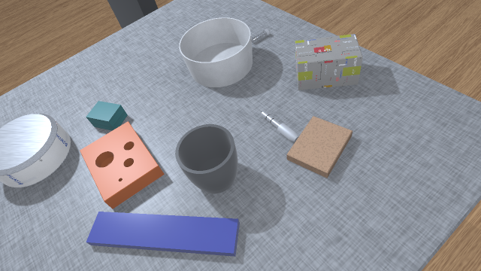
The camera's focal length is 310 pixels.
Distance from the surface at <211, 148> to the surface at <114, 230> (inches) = 5
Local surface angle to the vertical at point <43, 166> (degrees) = 0
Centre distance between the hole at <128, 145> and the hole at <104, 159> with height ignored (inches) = 1
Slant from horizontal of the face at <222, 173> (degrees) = 88
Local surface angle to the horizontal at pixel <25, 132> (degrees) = 0
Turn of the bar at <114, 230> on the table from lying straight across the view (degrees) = 7
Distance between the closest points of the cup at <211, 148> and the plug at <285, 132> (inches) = 2
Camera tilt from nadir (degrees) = 39
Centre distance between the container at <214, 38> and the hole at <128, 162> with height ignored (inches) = 7
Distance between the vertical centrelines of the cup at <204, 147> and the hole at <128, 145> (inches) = 4
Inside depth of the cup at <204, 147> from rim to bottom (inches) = 2
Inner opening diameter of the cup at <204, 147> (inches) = 2
